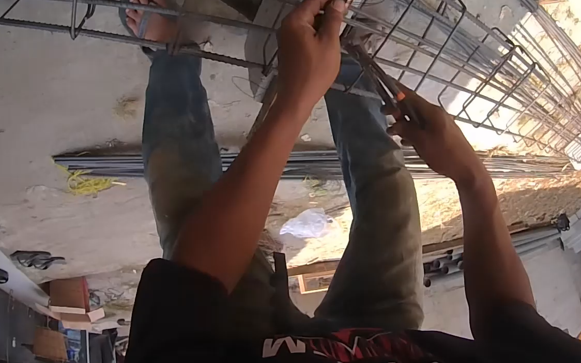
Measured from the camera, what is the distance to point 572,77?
3.645 feet

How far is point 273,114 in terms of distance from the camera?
0.33 m

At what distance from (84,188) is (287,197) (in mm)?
880

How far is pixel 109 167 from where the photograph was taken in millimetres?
960

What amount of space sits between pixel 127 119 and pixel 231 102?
320mm

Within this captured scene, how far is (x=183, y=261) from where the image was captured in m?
0.34

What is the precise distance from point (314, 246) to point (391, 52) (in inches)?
59.51

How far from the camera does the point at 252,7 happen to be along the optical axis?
62.4cm

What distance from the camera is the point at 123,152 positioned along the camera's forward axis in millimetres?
926

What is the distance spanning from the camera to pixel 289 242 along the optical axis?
1.98 meters

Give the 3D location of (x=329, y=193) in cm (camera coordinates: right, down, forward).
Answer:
(19.2, 6.1, 156.4)

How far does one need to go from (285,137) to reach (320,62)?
8.7 cm

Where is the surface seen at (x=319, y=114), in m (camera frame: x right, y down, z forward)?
(0.097, -0.223, 1.053)

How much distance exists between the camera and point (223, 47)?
73.5cm

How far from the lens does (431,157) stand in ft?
1.25

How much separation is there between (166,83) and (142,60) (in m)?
0.25

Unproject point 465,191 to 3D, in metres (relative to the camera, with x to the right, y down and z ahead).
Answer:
(0.221, 0.019, 0.362)

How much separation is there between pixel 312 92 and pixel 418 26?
65.0 cm
